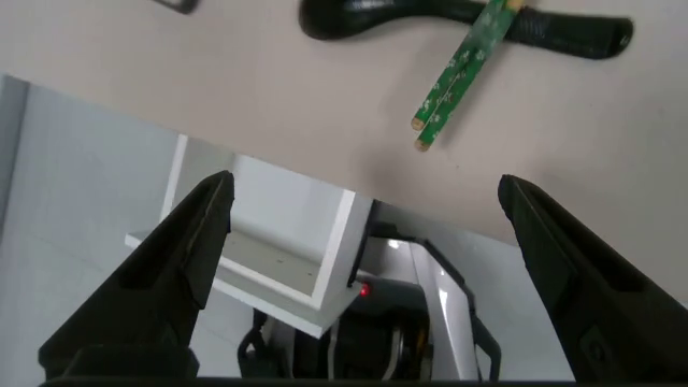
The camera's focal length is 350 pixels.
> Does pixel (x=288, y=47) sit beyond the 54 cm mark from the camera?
no
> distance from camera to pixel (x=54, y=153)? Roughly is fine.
1.49 m
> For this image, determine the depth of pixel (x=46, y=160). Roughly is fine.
1.51 m
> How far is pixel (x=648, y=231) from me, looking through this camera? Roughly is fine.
0.18 m
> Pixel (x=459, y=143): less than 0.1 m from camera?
no
